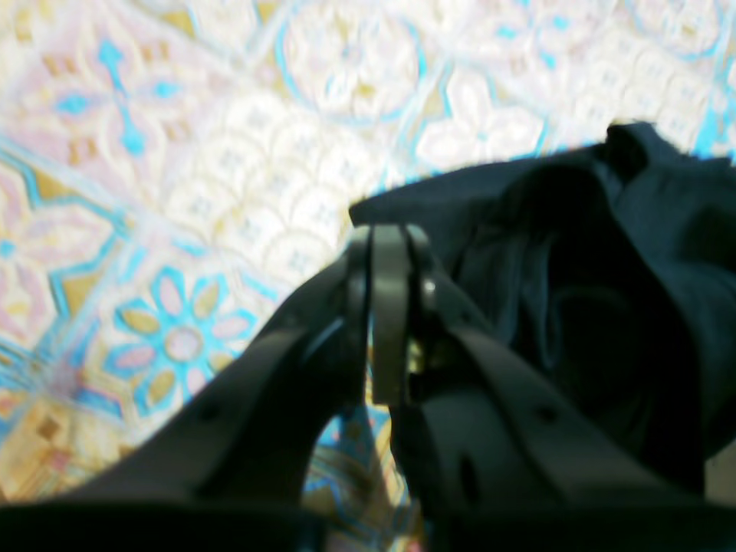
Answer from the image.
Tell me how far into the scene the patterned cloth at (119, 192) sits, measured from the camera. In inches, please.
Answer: I'd estimate 8.2 inches.
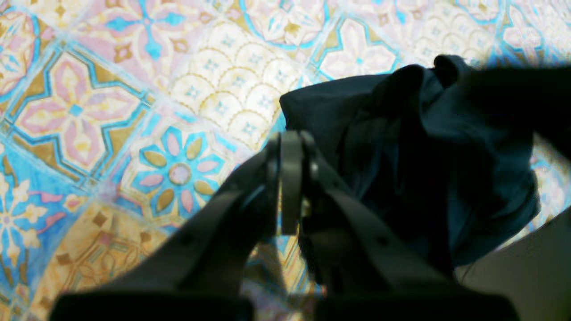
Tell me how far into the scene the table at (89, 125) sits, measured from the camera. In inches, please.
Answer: I'd estimate 7.2 inches.
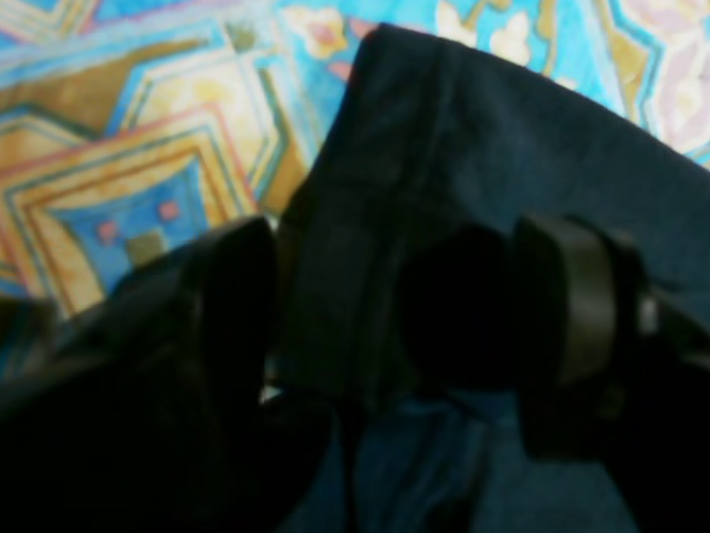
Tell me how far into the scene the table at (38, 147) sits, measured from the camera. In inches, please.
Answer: I'd estimate 5.0 inches.
